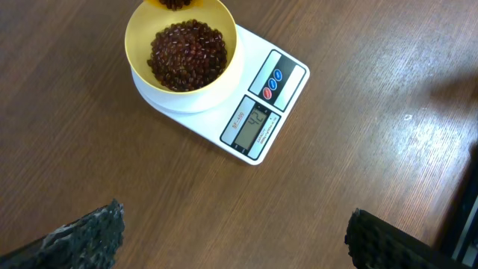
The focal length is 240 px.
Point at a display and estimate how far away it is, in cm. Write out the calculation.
Location: (244, 139)
Opposite edges: (241, 146), (260, 111)
Span in pixels = √((260 - 241)² + (146 - 111)²) = 40 px
True span ≈ 5.1 cm
Distance from the camera = focal length × true span / span in pixels = 240 × 5.1 / 40 = 30.6 cm
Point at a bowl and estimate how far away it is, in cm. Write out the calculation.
Location: (153, 18)
Opposite edges: (126, 52), (237, 40)
Span in pixels = √((237 - 126)² + (52 - 40)²) = 112 px
True span ≈ 11.9 cm
Distance from the camera = focal length × true span / span in pixels = 240 × 11.9 / 112 = 25.5 cm
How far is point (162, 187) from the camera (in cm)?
31.8
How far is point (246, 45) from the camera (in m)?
0.32
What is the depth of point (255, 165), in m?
0.33
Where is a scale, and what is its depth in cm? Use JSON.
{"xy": [241, 123], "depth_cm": 31.1}
